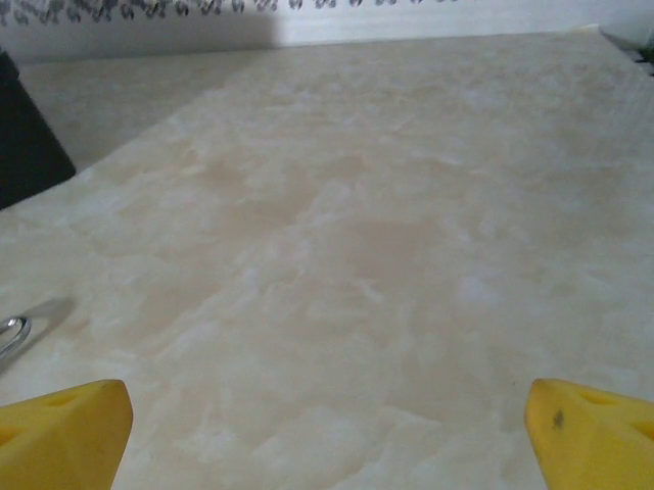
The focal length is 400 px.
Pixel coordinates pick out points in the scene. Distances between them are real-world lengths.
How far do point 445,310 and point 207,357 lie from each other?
0.111 meters

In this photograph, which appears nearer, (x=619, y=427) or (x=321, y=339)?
(x=619, y=427)

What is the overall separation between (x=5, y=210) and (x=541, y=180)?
350mm

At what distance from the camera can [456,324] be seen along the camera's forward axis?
0.184 m

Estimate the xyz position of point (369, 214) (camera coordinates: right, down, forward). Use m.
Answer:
(0.025, -0.020, 0.239)

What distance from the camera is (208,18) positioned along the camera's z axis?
41.7 cm

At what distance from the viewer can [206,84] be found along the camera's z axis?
1.235 ft

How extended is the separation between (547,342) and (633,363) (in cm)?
3.3

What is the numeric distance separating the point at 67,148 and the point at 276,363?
0.265m

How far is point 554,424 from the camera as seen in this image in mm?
84

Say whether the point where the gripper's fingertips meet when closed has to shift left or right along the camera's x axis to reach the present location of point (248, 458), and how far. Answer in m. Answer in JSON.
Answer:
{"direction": "left", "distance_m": 0.030}

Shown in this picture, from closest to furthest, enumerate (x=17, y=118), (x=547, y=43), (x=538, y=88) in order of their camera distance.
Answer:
(x=17, y=118) < (x=538, y=88) < (x=547, y=43)

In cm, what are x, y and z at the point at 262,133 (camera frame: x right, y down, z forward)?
(-5.0, -9.0, 31.0)

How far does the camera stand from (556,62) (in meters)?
0.359

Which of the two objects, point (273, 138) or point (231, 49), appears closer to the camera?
point (273, 138)

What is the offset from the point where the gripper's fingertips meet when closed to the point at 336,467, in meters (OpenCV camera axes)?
(0.003, 0.045, 0.053)

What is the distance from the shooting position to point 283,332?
187 millimetres

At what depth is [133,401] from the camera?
16.9 centimetres

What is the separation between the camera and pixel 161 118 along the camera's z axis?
0.338m

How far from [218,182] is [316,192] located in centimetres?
6.8

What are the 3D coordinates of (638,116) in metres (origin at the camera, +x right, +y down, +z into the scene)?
(0.227, -0.097, 0.290)

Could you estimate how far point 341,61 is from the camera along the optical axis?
1.276 ft

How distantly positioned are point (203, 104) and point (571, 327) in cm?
32.0

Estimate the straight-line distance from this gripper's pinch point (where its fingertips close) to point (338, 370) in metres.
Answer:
0.081

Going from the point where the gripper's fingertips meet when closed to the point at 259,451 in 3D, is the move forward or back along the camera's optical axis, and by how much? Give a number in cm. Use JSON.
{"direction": "forward", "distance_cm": 5.9}

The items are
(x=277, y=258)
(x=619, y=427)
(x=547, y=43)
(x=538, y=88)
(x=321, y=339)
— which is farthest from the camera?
(x=547, y=43)

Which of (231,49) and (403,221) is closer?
(403,221)
